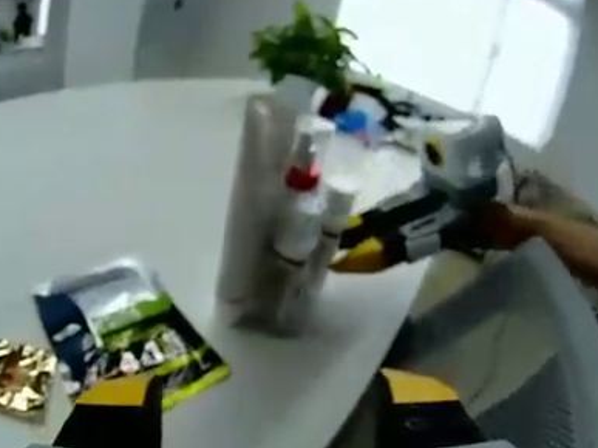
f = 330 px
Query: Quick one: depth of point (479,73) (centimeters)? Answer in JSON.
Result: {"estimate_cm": 178.5}
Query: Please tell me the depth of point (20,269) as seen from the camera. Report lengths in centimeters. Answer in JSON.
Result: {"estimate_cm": 23.0}
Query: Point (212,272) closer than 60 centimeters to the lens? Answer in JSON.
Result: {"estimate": true}
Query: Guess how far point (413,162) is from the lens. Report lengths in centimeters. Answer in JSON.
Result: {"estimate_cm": 90.6}
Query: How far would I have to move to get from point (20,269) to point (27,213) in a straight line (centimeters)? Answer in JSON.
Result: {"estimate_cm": 10.6}
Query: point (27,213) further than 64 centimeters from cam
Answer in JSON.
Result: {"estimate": false}
